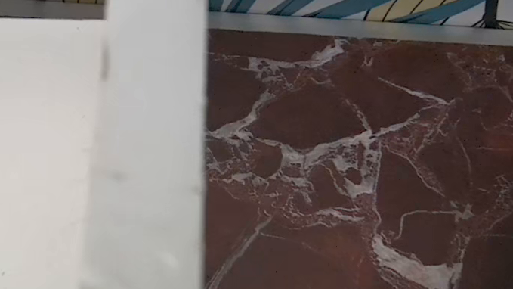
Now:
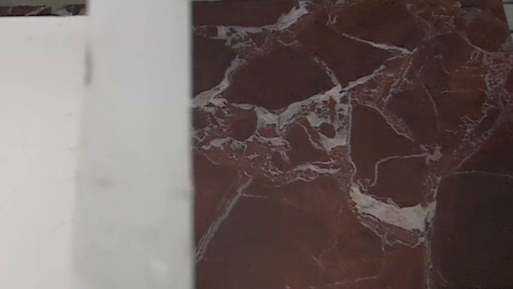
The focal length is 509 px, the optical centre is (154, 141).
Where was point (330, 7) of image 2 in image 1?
[367, 49]
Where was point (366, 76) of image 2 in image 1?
[398, 123]
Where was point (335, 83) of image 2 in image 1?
[366, 128]
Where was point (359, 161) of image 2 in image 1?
[384, 211]
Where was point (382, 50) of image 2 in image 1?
[418, 98]
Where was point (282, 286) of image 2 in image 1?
out of view
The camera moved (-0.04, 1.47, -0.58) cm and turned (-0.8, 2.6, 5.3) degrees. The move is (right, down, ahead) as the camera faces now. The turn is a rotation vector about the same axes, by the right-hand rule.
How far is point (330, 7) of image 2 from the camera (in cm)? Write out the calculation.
Match in image 1: (367, 49)
Lens distortion: small, but non-square pixels can throw off triangulation
Estimated depth ≈ 47.6 cm
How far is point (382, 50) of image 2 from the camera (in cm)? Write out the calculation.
Match in image 1: (418, 98)
Lens distortion: small, but non-square pixels can throw off triangulation
Estimated depth ≈ 45.8 cm
